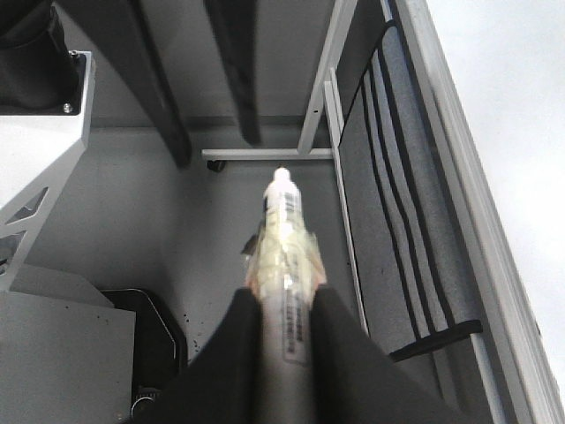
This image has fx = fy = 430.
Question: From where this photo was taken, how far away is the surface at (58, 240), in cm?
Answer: Close to 111.9 cm.

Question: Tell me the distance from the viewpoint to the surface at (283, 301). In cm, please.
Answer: Roughly 10.6 cm.

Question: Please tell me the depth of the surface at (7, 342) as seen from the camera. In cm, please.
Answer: Maybe 50.9 cm.

